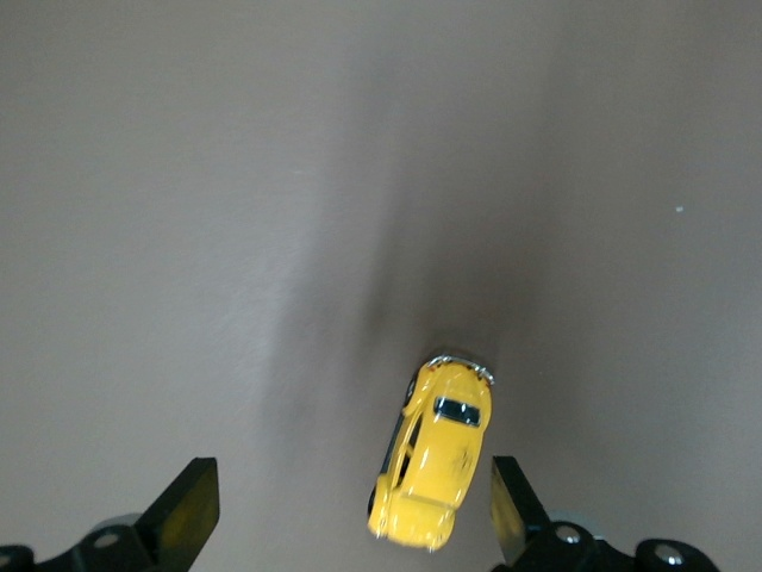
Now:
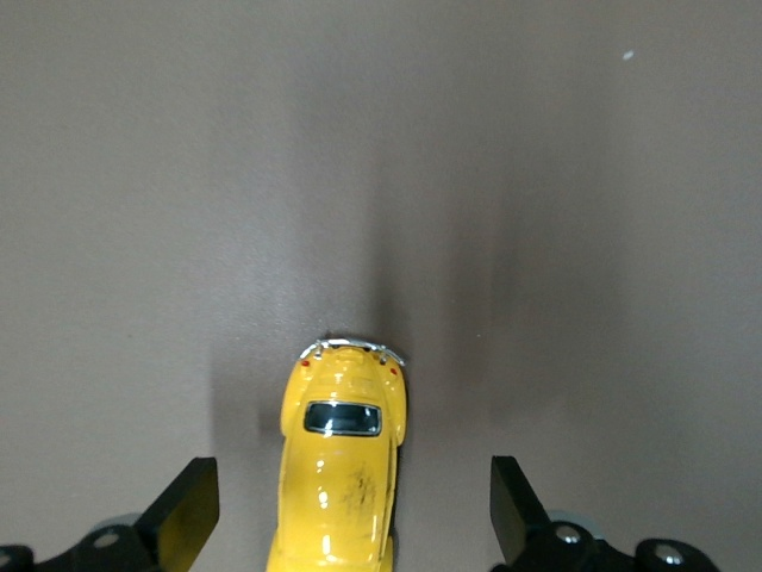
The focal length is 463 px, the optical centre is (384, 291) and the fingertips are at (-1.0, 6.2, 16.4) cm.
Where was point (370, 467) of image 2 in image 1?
[471, 446]
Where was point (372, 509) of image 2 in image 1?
[467, 472]
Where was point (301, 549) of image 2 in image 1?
[417, 489]
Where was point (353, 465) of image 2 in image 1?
[461, 442]
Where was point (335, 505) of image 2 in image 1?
[446, 465]
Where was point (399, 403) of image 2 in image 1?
[488, 407]
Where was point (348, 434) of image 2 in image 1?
[458, 421]
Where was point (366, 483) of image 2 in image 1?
[467, 455]
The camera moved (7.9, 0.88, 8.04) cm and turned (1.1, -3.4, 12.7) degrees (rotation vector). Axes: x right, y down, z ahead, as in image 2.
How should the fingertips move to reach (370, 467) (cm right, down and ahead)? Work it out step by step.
Same point in image 1: (471, 446)
Lens distortion: small
With the camera's turn undone = (471, 446) rotated by (-1.1, 3.4, -12.7) degrees = (534, 432)
Shift in x = 534 − 370 = 164 px
Pixels from centre = 534 − 384 = 150 px
Depth = (focal length × move right − pixels from centre × move ahead) ÷ shift = (463 × 7.9 − 150 × 8.04) ÷ 164 = (3657.7 − 1206) ÷ 164 = 2451.7 ÷ 164 = 14.9 cm
Right of the camera = (x − centre x) × depth ÷ focal length = (370 − 384) × 14.9 ÷ 463 = -0.5 cm
Down from the camera = (y − centre y) × depth ÷ focal length = (467 − 291) × 14.9 ÷ 463 = 5.7 cm
Offset = (right, down, depth) − fingertips = (-0.5, 5.7, 14.9) − (-1.0, 6.2, 16.4) = (0.5, -0.5, -1.5) cm
Between the fingers? yes
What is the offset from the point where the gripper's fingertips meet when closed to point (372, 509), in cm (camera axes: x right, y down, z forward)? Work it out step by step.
Same point in image 1: (467, 472)
Lens distortion: small
With the camera's turn undone = (467, 472) rotated by (-1.1, 3.4, -12.7) degrees = (536, 459)
Shift in x = 536 − 372 = 164 px
Pixels from centre = 536 − 384 = 152 px
Depth = (focal length × move right − pixels from centre × move ahead) ÷ shift = (463 × 7.9 − 152 × 8.04) ÷ 164 = (3657.7 − 1222.08) ÷ 164 = 2435.62 ÷ 164 = 14.9 cm
Right of the camera = (x − centre x) × depth ÷ focal length = (372 − 384) × 14.9 ÷ 463 = -0.4 cm
Down from the camera = (y − centre y) × depth ÷ focal length = (509 − 291) × 14.9 ÷ 463 = 7.0 cm
Offset = (right, down, depth) − fingertips = (-0.4, 7.0, 14.9) − (-1.0, 6.2, 16.4) = (0.6, 0.8, -1.5) cm
Between the fingers? yes
